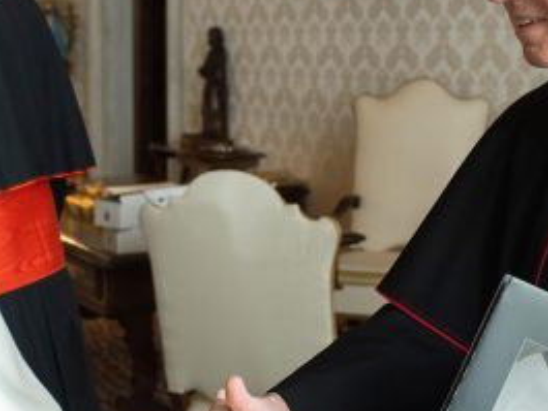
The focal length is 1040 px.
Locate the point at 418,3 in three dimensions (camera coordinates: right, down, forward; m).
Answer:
(0.73, -1.03, 5.22)

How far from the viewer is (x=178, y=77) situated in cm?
780

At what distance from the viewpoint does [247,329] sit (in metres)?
3.30

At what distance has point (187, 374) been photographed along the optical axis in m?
3.49

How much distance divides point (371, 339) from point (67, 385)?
1.10m

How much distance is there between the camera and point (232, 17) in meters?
6.96

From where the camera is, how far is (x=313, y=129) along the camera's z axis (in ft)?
20.2

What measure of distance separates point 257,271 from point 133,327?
139cm

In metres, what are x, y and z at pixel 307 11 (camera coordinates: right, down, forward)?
(0.20, -1.15, 6.09)

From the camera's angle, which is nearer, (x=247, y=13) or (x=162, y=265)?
(x=162, y=265)

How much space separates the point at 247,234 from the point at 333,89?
2884 millimetres

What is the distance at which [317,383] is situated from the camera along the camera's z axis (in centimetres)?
182

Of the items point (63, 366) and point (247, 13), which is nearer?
point (63, 366)

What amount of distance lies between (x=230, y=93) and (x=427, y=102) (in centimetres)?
229

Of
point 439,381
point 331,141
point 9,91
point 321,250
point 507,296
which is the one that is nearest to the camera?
point 507,296

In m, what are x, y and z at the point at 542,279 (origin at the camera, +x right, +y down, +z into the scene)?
(0.45, 0.12, 1.74)

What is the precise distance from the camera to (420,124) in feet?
16.5

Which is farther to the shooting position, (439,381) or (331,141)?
(331,141)

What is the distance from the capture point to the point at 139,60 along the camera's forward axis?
29.4 feet

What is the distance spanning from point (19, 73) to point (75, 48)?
6.98m

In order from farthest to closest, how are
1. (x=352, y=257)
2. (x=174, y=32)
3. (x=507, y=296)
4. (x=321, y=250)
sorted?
(x=174, y=32), (x=352, y=257), (x=321, y=250), (x=507, y=296)

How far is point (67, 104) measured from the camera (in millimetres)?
2804

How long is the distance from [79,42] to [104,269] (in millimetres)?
5580
